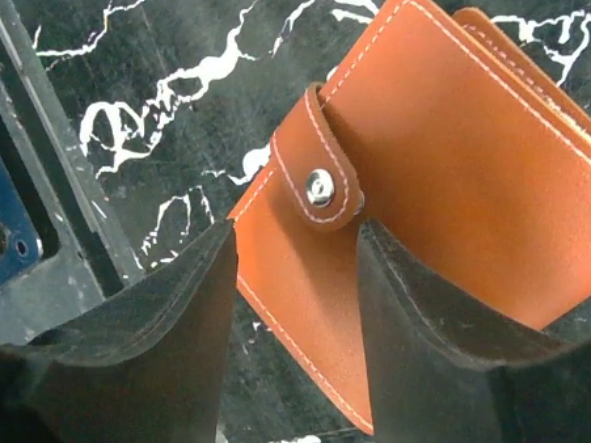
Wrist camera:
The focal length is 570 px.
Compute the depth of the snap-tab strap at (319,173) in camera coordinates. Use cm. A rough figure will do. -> 15 centimeters
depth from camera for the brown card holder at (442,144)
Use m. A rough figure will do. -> 0.14 meters
